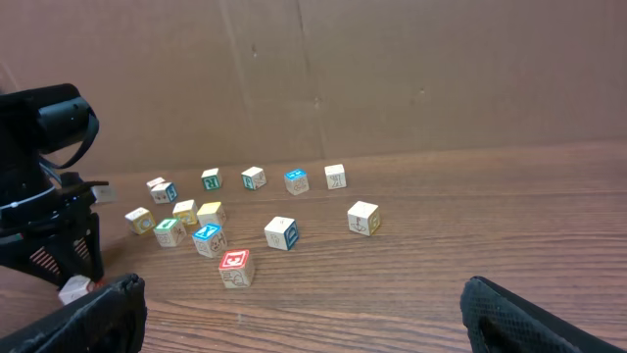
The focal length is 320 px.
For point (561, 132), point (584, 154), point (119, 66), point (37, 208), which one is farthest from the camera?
point (119, 66)

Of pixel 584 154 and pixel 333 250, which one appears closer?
pixel 333 250

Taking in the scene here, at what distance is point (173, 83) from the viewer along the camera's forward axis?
0.670 meters

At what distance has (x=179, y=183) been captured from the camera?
67.1cm

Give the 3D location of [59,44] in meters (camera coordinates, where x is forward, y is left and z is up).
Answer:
(0.709, 0.566, 0.294)

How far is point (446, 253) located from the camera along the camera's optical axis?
0.350 meters

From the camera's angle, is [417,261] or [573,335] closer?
[573,335]

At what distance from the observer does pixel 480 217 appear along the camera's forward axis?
39.5 centimetres

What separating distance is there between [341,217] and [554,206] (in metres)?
0.265

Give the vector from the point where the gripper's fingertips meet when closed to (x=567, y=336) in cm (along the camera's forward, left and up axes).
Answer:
(-3.4, -5.0, 0.4)

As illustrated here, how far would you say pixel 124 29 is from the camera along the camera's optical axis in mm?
643

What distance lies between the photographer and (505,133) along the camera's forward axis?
1.802 ft

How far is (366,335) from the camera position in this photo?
0.279 m

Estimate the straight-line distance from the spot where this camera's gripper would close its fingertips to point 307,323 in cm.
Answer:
23.2

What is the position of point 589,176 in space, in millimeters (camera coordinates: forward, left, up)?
(431, -382, -1)

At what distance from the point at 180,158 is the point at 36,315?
1.435ft

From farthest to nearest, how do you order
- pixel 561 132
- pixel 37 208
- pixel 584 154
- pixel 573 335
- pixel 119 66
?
pixel 119 66 > pixel 561 132 > pixel 584 154 > pixel 37 208 > pixel 573 335

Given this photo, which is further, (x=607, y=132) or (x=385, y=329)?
(x=607, y=132)

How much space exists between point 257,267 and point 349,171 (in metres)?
0.263

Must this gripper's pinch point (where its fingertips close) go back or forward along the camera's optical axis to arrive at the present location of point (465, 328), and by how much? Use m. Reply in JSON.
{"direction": "forward", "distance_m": 0.172}

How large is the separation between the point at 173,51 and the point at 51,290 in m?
0.462

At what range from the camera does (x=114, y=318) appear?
0.077 meters

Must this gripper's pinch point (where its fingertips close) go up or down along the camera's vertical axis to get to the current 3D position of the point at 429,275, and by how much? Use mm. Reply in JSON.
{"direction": "down", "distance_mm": 68}

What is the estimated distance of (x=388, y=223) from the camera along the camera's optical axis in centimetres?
41.9

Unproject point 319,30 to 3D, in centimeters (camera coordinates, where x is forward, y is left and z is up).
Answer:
(54.7, -1.6, 24.9)

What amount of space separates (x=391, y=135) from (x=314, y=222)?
250 millimetres

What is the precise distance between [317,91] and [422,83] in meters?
0.186
